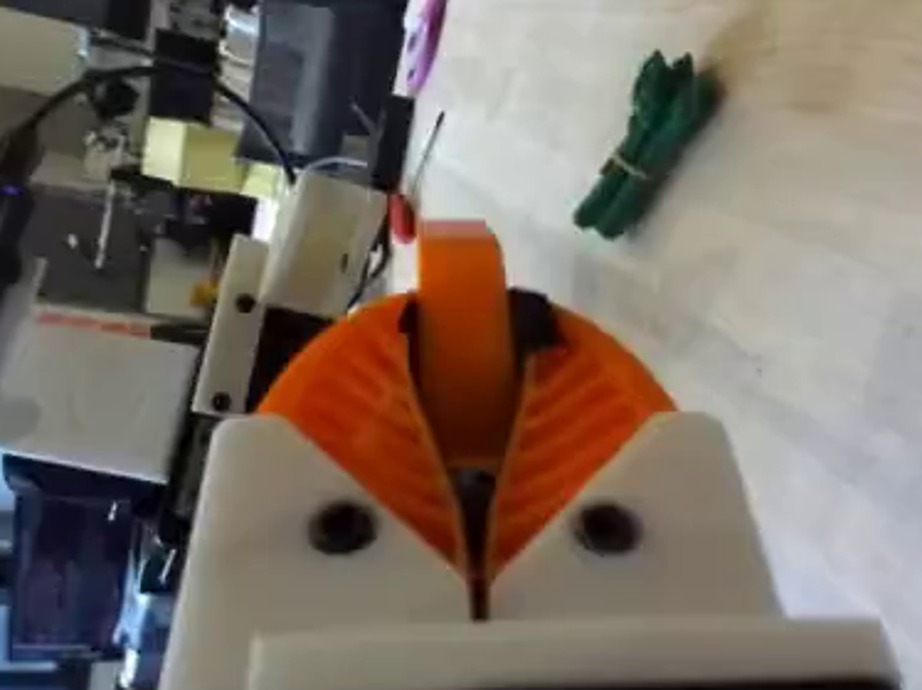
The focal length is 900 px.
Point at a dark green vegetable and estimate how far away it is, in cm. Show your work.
Position in the image: (647, 141)
Edges: (610, 238), (692, 56)
Apparent span = √((692 - 610)² + (238 - 56)²) = 200 px
Real span ≈ 9.2 cm
Distance from the camera = focal length × real span / apparent span = 900 × 9.2 / 200 = 41.4 cm
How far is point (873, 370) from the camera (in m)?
0.288
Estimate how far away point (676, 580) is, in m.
0.130
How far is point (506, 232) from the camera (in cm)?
61.4
